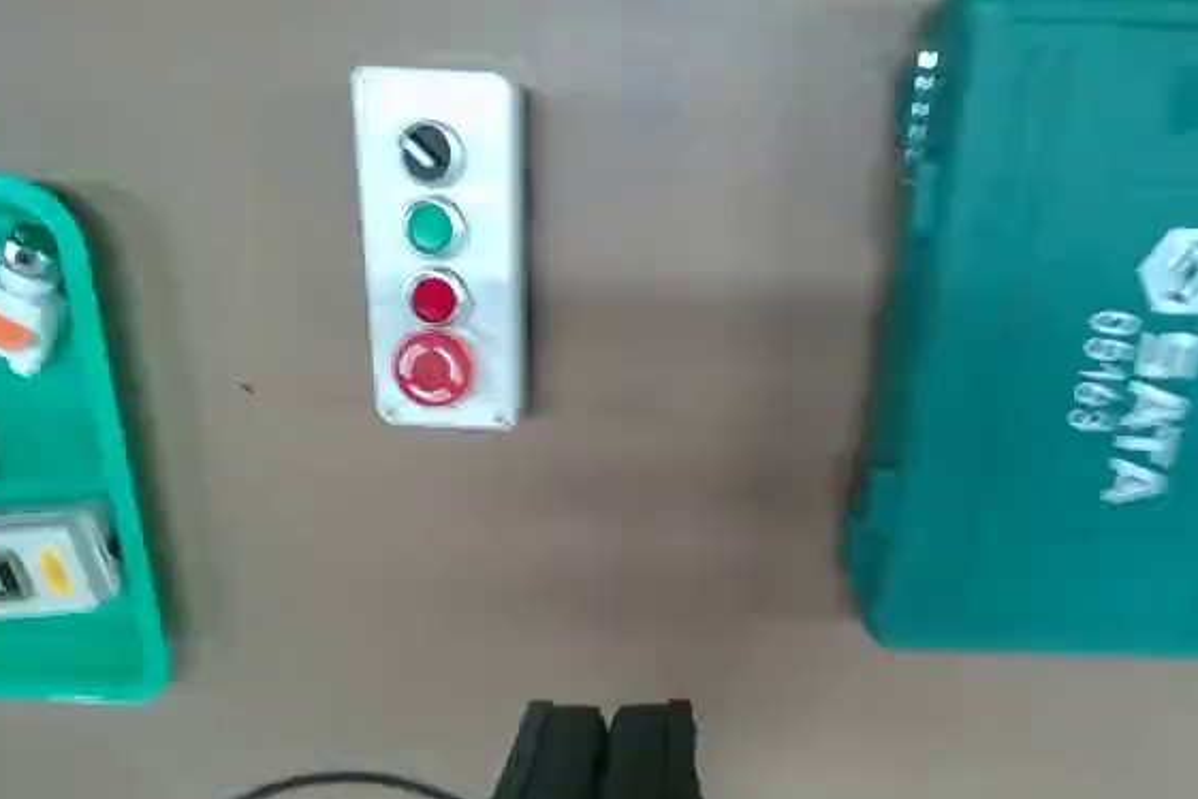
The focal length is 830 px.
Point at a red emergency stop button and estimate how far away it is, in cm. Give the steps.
Pixel: (430, 368)
Edges: (393, 368), (475, 368)
Apparent size = 475 - 393 = 82 px
Actual size ≈ 3.9 cm
Depth = focal length * actual size / apparent size = 830 * 3.9 / 82 = 39.5 cm
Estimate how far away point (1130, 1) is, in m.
0.35
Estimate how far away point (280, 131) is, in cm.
44.1
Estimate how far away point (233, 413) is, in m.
0.50
